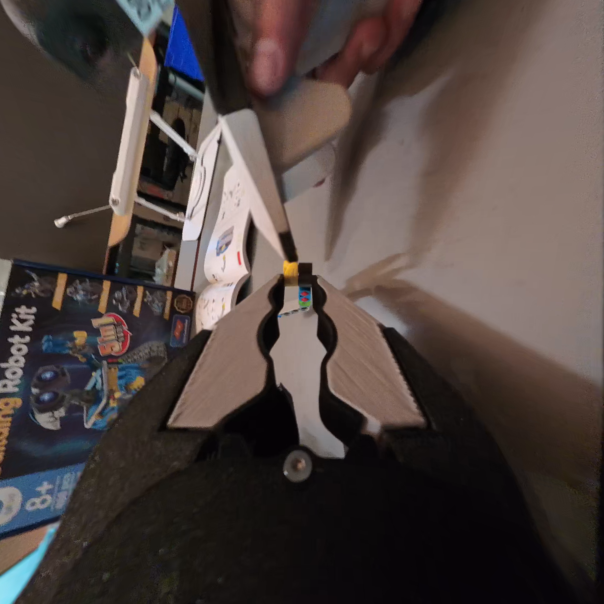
Question: Find the difference in distance from the camera, the surface at (145, 243) versus the kit box near (81, 376).
Answer: around 356.3 centimeters

Question: Find the difference in distance from the camera, the surface at (467, 141) versus the surface at (230, 93).
Answer: around 2.1 centimeters

Question: Find the difference in distance from the camera, the surface at (534, 13) versus the surface at (595, 347).
Answer: around 2.6 centimeters

Question: Is it the surface at (289, 269) or the surface at (459, 420) that's closer to the camera?
Answer: the surface at (459, 420)

Question: What is the direct line distance between the surface at (467, 141) and the kit box near (81, 376)?
Answer: around 47.4 centimeters

